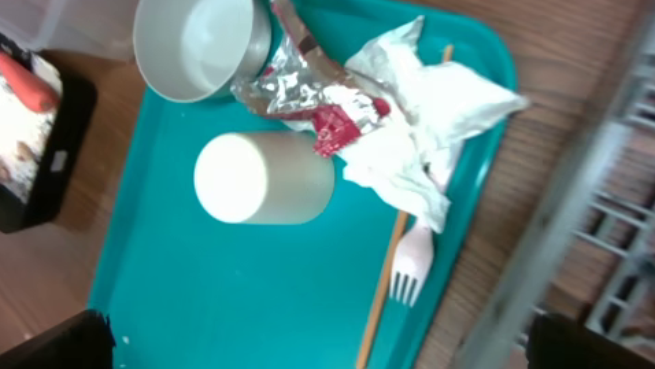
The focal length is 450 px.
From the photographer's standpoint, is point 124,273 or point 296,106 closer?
point 296,106

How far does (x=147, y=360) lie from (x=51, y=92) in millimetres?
292

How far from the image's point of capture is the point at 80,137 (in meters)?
0.457

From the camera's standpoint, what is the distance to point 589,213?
0.869ft

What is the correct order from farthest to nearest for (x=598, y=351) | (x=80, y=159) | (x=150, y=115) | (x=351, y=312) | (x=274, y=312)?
(x=80, y=159), (x=150, y=115), (x=274, y=312), (x=351, y=312), (x=598, y=351)

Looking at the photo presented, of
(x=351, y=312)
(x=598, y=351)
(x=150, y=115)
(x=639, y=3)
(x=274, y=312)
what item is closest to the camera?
(x=598, y=351)

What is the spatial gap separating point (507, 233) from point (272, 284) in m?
0.185

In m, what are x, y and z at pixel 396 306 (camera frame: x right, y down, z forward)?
(0.049, 0.087, 0.321)

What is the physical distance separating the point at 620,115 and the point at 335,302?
23.0cm

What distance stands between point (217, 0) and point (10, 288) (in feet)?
1.393

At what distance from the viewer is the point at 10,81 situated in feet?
1.543

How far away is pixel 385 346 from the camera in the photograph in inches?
12.84

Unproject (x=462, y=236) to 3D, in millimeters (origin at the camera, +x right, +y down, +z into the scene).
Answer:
(87, 33, 289)

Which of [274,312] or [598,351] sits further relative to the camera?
[274,312]

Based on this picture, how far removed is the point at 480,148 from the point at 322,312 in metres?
0.170

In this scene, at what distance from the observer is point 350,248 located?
0.336 meters

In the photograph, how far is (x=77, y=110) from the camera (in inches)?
17.18

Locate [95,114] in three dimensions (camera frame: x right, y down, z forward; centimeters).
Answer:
(-24.2, -7.3, 45.4)

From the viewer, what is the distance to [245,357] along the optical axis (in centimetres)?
37.8

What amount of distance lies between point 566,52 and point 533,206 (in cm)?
9.8

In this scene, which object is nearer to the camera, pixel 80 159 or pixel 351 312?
pixel 351 312

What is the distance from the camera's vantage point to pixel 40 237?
19.48 inches

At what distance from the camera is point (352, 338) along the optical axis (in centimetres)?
33.7
